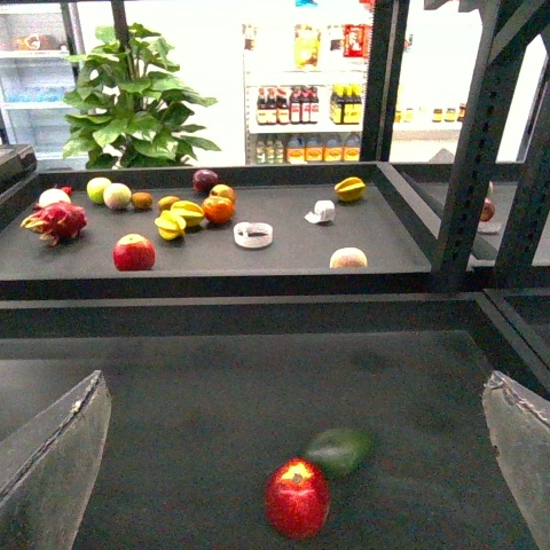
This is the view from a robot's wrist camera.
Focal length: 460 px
Is the fingertip distance to the red apple shorter than 0.2m? Yes or no?
no
